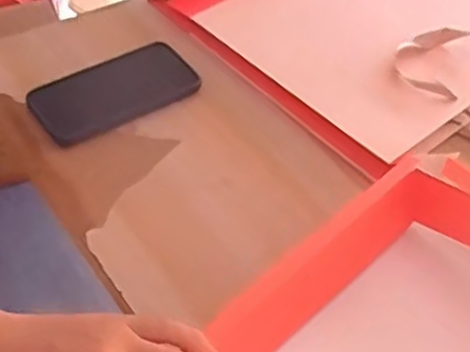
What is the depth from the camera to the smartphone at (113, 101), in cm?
67.6
